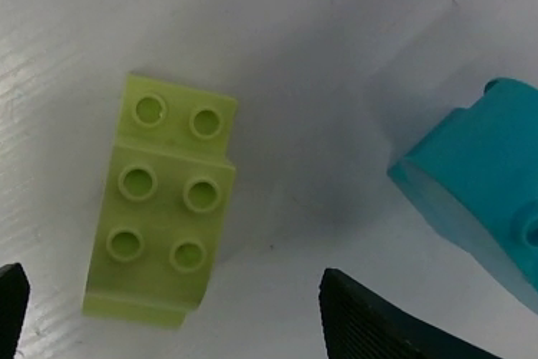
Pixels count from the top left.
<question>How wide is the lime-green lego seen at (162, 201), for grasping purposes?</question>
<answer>30mm.</answer>
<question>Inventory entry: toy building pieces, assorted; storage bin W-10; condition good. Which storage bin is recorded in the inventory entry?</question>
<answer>Bin W-10</answer>
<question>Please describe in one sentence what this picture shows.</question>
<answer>A lime-green toy building brick with six studs and a partly visible teal toy piece rest on a pale surface, with dark gripper fingers at the lower edge.</answer>
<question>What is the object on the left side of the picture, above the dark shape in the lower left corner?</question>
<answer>A lime-green toy building brick</answer>
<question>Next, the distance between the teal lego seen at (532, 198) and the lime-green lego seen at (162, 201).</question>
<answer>85mm.</answer>
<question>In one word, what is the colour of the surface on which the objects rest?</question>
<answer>White</answer>
